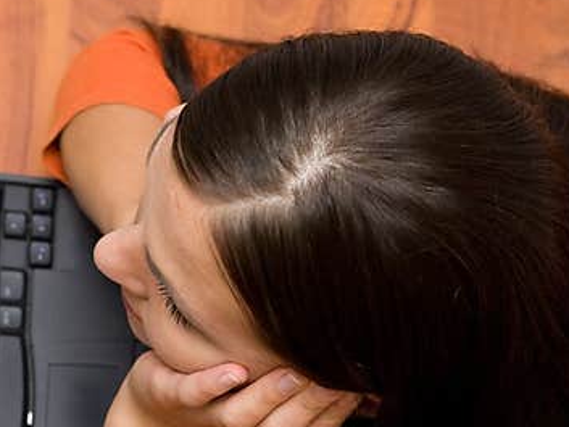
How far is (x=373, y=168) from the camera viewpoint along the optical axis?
1.79 ft

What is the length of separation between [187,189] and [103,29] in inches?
15.9

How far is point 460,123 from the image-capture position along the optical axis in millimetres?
557

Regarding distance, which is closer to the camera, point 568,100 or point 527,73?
point 568,100

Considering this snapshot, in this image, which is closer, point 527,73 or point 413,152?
point 413,152

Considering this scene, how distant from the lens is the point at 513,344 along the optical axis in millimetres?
602

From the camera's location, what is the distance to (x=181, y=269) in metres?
0.60

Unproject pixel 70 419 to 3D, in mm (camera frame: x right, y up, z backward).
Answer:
(-128, -123, -834)

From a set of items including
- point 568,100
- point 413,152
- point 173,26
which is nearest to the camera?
point 413,152

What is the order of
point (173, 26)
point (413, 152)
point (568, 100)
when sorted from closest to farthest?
point (413, 152) < point (568, 100) < point (173, 26)

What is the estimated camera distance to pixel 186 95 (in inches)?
35.7

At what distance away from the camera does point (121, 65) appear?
35.1 inches

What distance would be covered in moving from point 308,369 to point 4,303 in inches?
11.8

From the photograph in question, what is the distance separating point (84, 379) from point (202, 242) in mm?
288

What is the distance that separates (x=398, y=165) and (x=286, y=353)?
11 centimetres

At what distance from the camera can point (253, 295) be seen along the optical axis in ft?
1.91

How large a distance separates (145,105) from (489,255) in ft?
1.19

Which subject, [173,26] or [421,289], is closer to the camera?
[421,289]

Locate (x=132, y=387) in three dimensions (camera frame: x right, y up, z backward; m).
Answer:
(-0.08, -0.09, -0.75)

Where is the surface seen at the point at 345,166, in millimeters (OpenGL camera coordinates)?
(23, 18, -549)

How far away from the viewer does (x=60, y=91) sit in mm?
906

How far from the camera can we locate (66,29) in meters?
0.96

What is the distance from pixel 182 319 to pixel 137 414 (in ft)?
0.49
